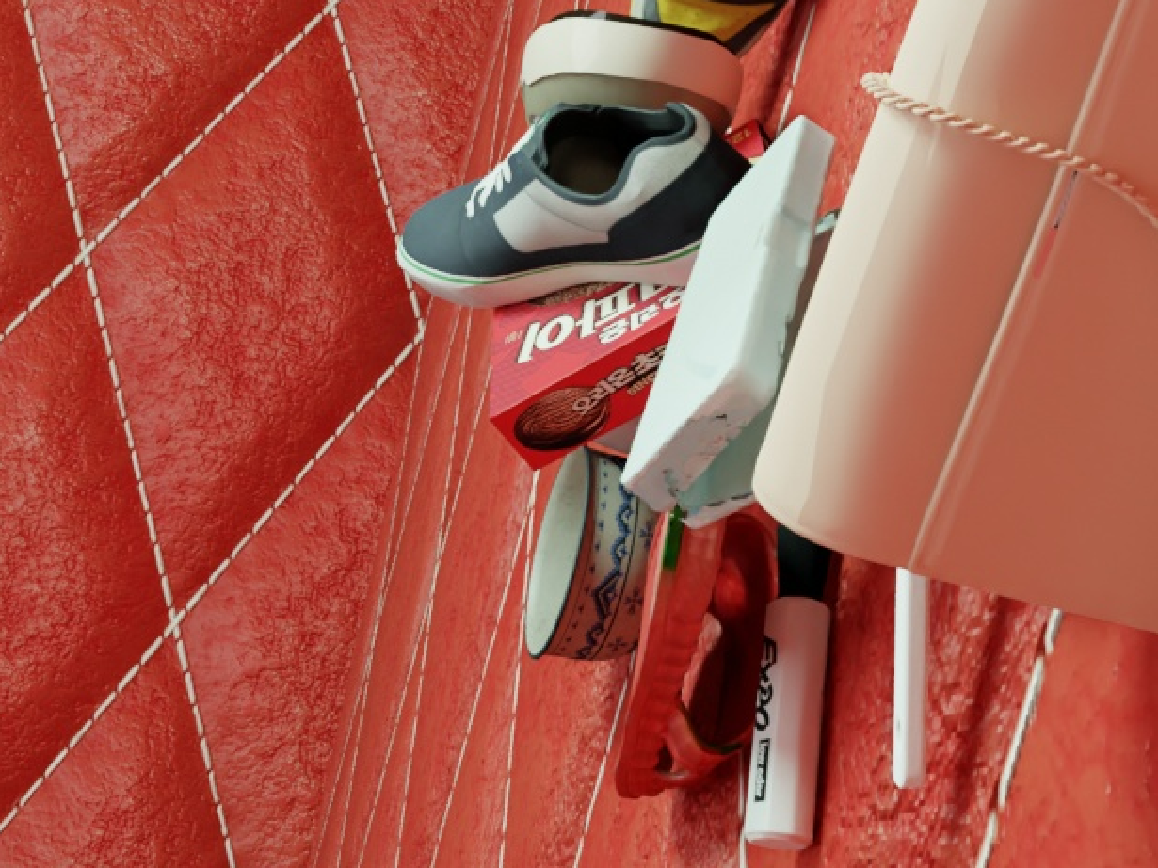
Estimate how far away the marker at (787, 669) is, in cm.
64.3
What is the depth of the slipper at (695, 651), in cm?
70.1
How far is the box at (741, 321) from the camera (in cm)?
63.0
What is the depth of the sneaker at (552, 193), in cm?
80.2
